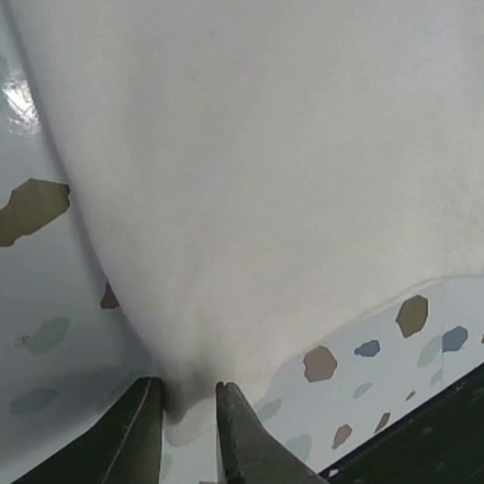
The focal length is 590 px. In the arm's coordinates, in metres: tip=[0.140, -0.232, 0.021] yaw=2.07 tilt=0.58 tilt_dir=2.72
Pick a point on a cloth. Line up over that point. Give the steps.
Cloth: at (312, 121)
Where the gripper would land: (168, 364)
Error right in the picture ~ 0.041 m
Error up in the picture ~ 0.059 m
Picture right, in the arm's axes = (cos(yaw), sin(yaw)) = (cos(2.07), sin(2.07)) = (-0.479, 0.878)
Picture up, in the arm's axes = (-sin(yaw), cos(yaw)) = (-0.878, -0.479)
Move = error right * picture right + error up * picture up = 0.041 * (-0.479, 0.878) + 0.059 * (-0.878, -0.479) = (-0.071, 0.008) m
New position = tip + move = (0.140, -0.232) + (-0.071, 0.008) = (0.069, -0.224) m
Length of the move = sqrt((-0.071)**2 + 0.008**2) = 0.071 m
Lined up before moving (within 0.02 m)? 0.071 >= 0.02, so no
